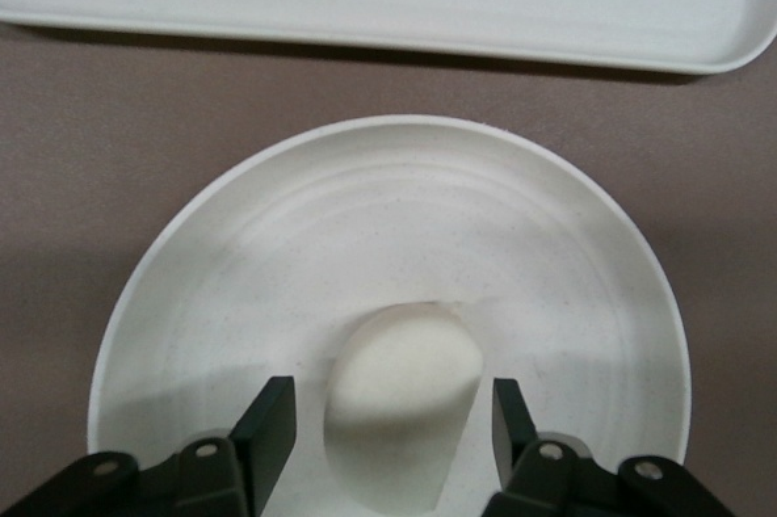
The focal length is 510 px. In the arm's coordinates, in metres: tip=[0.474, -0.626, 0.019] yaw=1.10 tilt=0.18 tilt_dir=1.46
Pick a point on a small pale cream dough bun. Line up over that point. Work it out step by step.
Small pale cream dough bun: at (407, 373)
Spot straight below the gripper: (392, 421)
Error right in the image ≈ 0.004 m
Error up in the image ≈ 0.018 m
Image right, in the arm's axes = (cos(yaw), sin(yaw)) = (cos(1.10), sin(1.10)) = (0.454, 0.891)
Image up, in the arm's axes = (-sin(yaw), cos(yaw)) = (-0.891, 0.454)
Move = error right * image right + error up * image up = 0.004 * (0.454, 0.891) + 0.018 * (-0.891, 0.454) = (-0.014, 0.012) m
Goal = tip + move = (0.474, -0.626) + (-0.014, 0.012) = (0.460, -0.614) m
Distance to move = sqrt((-0.014)^2 + 0.012^2) = 0.018 m
Lined up already (within 0.02 m)? 0.018 < 0.02, so yes
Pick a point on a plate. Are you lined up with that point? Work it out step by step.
Plate: at (360, 217)
Spot straight below the gripper: (392, 421)
Error right in the image ≈ -0.009 m
Error up in the image ≈ 0.066 m
Image right, in the arm's axes = (cos(yaw), sin(yaw)) = (cos(1.10), sin(1.10)) = (0.454, 0.891)
Image up, in the arm's axes = (-sin(yaw), cos(yaw)) = (-0.891, 0.454)
Move = error right * image right + error up * image up = -0.009 * (0.454, 0.891) + 0.066 * (-0.891, 0.454) = (-0.063, 0.022) m
Goal = tip + move = (0.474, -0.626) + (-0.063, 0.022) = (0.411, -0.604) m
Distance to move = sqrt((-0.063)^2 + 0.022^2) = 0.067 m
Lined up (within 0.02 m)? 0.067 >= 0.02, so no
